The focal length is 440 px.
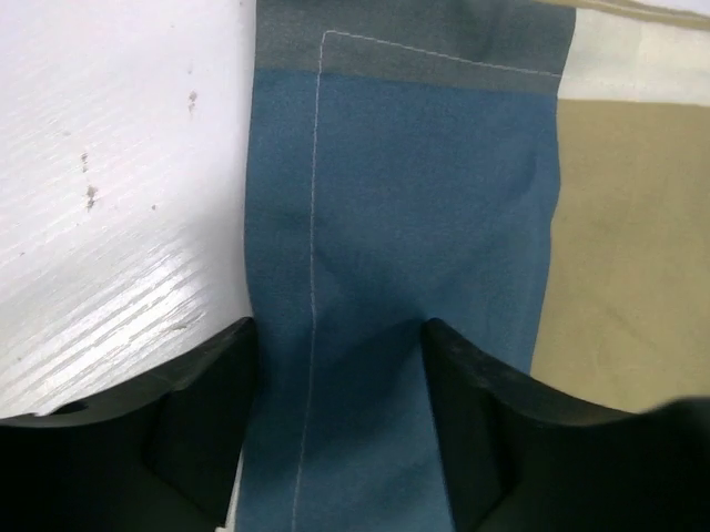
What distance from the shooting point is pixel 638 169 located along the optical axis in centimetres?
14.5

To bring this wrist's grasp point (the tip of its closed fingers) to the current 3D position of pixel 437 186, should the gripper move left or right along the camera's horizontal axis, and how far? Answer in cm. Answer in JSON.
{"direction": "right", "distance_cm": 3.2}

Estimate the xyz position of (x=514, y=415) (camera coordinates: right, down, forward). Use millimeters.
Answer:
(23, 21, 63)

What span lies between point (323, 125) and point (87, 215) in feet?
0.241

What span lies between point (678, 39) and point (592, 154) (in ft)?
0.152

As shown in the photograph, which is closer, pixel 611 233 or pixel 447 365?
pixel 447 365

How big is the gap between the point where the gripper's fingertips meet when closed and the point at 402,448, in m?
0.050

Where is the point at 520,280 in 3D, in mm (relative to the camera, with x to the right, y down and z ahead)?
(55, 3, 147)

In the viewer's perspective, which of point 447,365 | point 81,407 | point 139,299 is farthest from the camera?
point 139,299

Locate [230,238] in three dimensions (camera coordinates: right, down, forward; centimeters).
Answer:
(-3.9, -1.0, 13.1)

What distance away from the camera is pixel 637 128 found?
14.4cm

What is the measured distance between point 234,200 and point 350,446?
0.089m

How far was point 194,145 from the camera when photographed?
0.125 m

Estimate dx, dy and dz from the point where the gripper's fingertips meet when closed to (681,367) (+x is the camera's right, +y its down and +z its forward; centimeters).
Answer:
(12.8, 2.0, 1.2)

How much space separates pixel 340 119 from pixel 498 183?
2.21 inches

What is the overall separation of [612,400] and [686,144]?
9.4 cm

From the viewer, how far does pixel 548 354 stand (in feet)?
0.506

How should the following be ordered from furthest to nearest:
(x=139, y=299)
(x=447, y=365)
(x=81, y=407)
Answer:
1. (x=139, y=299)
2. (x=447, y=365)
3. (x=81, y=407)

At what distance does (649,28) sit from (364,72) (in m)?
0.094

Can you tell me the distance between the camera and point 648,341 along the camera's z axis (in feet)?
0.517

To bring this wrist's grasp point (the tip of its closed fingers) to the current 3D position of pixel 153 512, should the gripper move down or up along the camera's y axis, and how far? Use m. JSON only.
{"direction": "down", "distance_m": 0.024}

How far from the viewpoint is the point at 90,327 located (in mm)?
127

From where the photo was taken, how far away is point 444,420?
0.355 feet

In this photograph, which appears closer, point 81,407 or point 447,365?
point 81,407

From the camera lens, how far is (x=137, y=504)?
6.8 cm

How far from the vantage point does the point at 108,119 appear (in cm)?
12.0

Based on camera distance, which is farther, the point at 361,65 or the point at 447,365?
the point at 361,65
